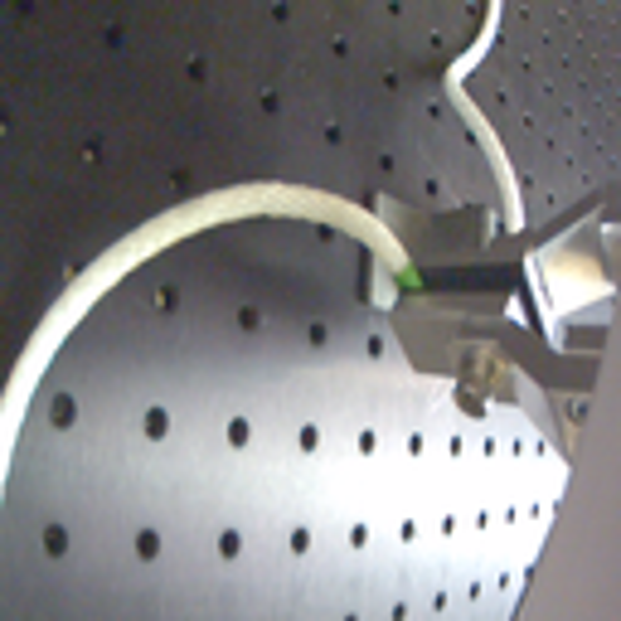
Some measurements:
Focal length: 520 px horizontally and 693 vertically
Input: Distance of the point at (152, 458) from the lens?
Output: roughly 127 millimeters
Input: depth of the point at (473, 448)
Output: roughly 204 millimeters
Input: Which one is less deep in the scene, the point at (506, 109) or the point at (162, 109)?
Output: the point at (162, 109)
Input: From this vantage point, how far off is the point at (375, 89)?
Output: roughly 176 millimeters
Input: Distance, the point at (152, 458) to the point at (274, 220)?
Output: roughly 61 millimeters
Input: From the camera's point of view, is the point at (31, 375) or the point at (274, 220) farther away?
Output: the point at (274, 220)
